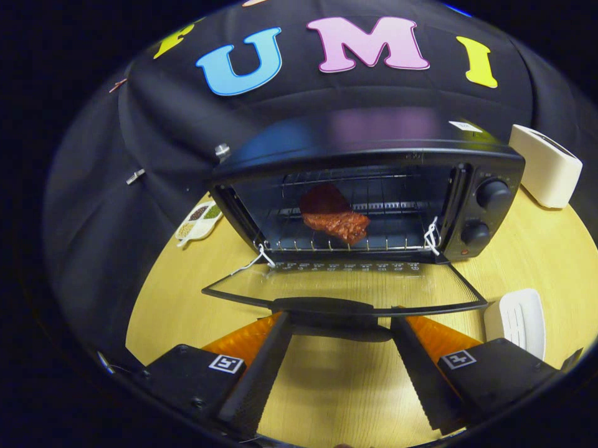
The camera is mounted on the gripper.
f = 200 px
What's the depth of the wooden table at (x=182, y=292) in this frame? Tell me briefly.
Around 375 mm.
what is distance between point (x=410, y=134) and the wooden table at (x=182, y=292)
Tell me briefly.
Around 506 mm.
Of point (x=364, y=117) and point (x=253, y=373), which has the smaller depth? Tell me briefly.
I'd say point (x=253, y=373).
So which is further, point (x=308, y=169) or point (x=424, y=368)? Tell me briefly.
Point (x=308, y=169) is farther.
Identify the one closer to the camera: point (x=318, y=236) or point (x=410, y=134). Tell me briefly.
Looks like point (x=410, y=134).
Give the depth of point (x=504, y=258) relative to the camera. Tell me briefly.
Point (x=504, y=258) sits about 190 mm away.
